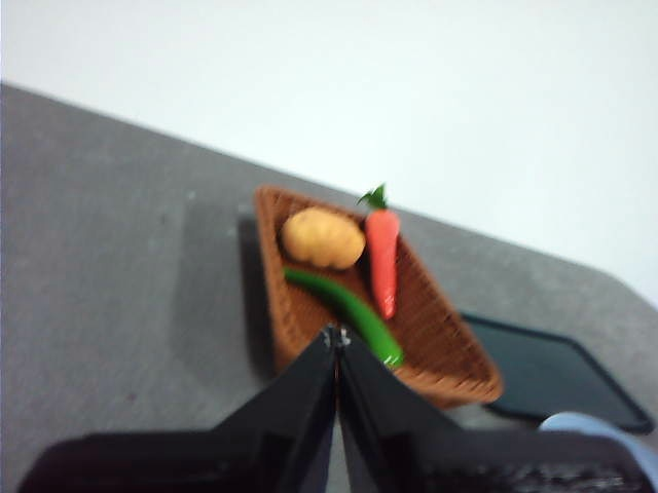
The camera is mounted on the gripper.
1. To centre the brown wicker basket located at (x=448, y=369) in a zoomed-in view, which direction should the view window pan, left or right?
Right
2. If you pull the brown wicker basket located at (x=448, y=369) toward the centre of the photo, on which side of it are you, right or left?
Left
